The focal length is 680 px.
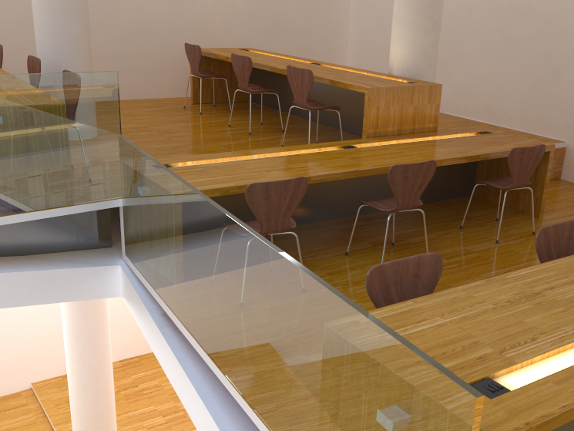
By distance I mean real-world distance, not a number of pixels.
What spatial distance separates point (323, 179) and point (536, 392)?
244 centimetres

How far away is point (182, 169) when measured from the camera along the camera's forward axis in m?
4.16

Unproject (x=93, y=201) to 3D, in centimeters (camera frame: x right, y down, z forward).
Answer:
(-117, -8, 423)

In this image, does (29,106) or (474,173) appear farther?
(474,173)

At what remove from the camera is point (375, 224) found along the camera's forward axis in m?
5.18

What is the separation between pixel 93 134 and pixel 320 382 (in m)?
2.47

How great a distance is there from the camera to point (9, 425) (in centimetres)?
761

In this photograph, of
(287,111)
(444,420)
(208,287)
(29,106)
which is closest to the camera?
(444,420)

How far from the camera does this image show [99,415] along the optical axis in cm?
672

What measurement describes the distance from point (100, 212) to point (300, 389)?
2566 mm

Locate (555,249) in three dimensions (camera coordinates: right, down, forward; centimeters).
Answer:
(125, 16, 312)

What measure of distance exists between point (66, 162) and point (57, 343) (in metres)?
4.89

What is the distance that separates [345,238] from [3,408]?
204 inches

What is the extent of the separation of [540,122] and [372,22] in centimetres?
292

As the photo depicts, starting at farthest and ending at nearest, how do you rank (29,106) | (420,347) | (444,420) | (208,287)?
1. (29,106)
2. (208,287)
3. (420,347)
4. (444,420)

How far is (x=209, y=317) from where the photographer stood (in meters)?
3.16

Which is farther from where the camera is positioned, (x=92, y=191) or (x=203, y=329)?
(x=92, y=191)

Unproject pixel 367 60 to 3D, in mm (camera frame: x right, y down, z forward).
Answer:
(1060, -2039, 9072)

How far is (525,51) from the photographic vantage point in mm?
6915

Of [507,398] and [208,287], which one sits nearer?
[507,398]

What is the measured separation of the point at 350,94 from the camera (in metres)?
6.54

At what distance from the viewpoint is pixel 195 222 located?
317cm

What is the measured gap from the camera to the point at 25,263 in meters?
4.19
